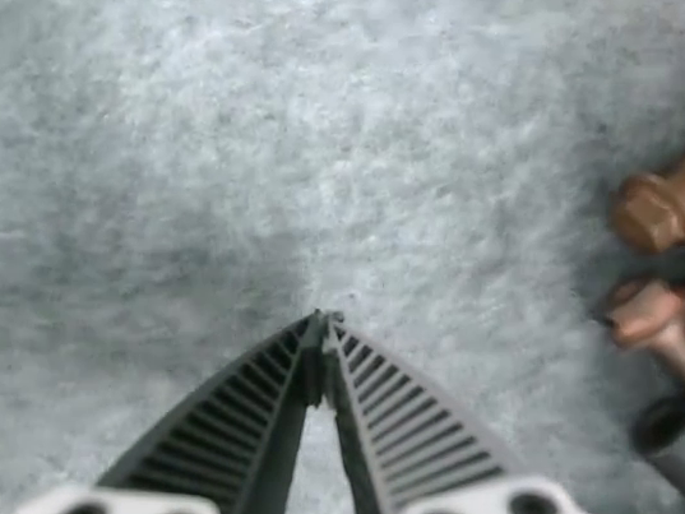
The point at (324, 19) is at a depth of 0.151 m.
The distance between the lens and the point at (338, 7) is 0.151 m.
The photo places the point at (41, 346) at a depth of 0.151 m.
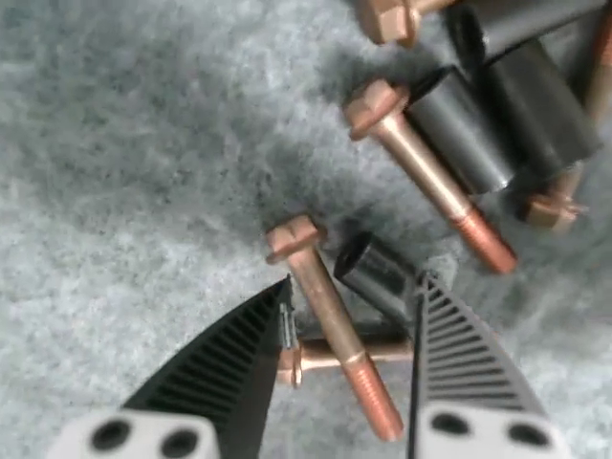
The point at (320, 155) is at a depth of 0.133 m.
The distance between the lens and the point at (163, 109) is 0.127 m.
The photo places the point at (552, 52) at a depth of 0.129 m.
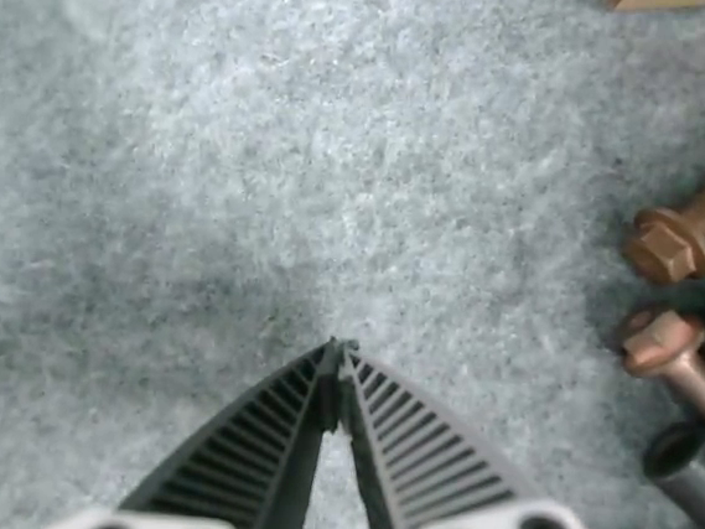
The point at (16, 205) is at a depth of 0.157 m.
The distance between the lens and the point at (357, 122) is 0.152 m.
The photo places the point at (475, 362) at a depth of 0.144 m.
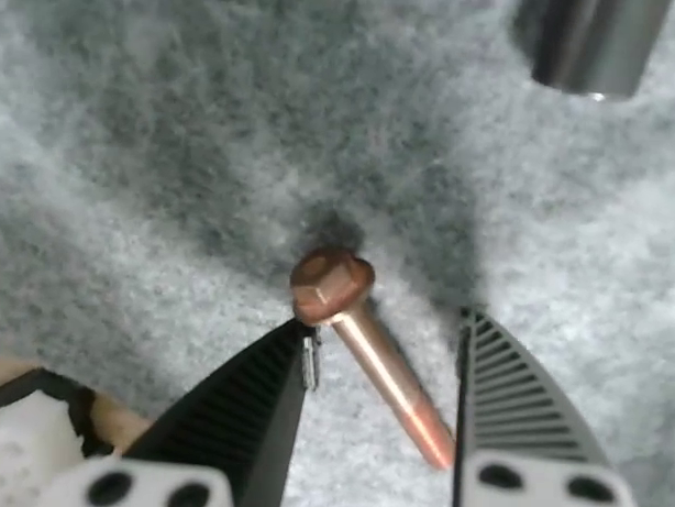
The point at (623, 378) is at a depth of 0.128 m.
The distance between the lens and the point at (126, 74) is 0.105 m.
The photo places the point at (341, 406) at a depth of 0.140 m.
